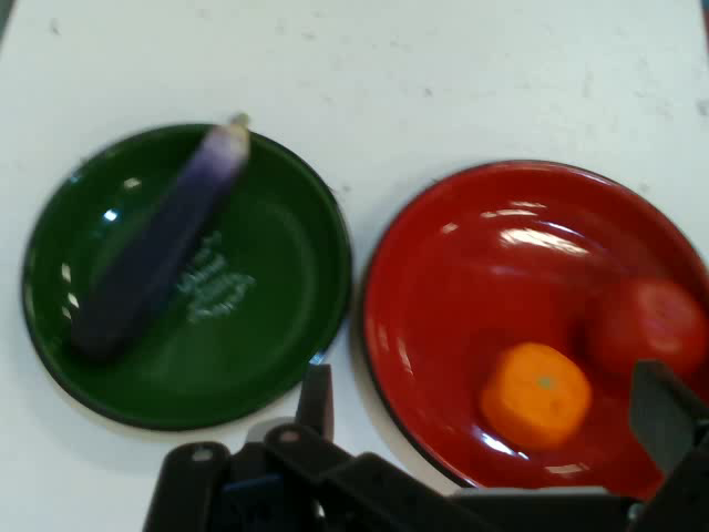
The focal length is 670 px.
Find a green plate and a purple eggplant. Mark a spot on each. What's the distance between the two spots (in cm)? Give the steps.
Green plate: pixel (257, 305), depth: about 47.3 cm
Purple eggplant: pixel (136, 282), depth: about 43.1 cm
Gap across the image: about 7.3 cm
Depth gap = 47.3 - 43.1 = 4.2 cm
Distance = sqrt(gap across the image^2 + depth gap^2) = sqrt(7.3^2 + 4.2^2) = 8.4 cm
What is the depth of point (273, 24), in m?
0.566
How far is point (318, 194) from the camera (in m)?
0.475
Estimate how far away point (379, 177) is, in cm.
51.5
